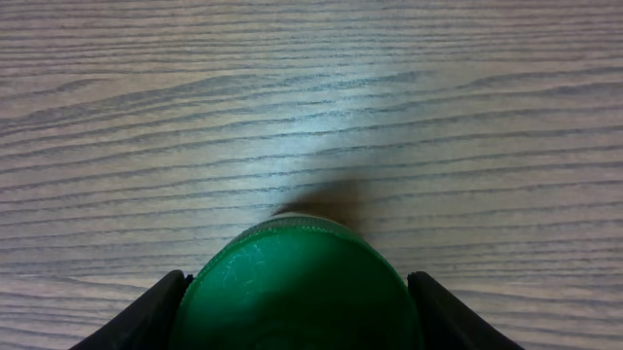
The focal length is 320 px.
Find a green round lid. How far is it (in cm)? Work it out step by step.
Location: (297, 290)
Endpoints: (192, 282), (402, 282)
Size in the image = 402 - 192 = 210 px
Real size ~ 5.1 cm
Distance from the camera = focal length * real size / size in the image = 320 * 5.1 / 210 = 7.8 cm
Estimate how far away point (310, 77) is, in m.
0.177
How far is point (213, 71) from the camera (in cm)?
18.1
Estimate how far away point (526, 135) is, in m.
0.171
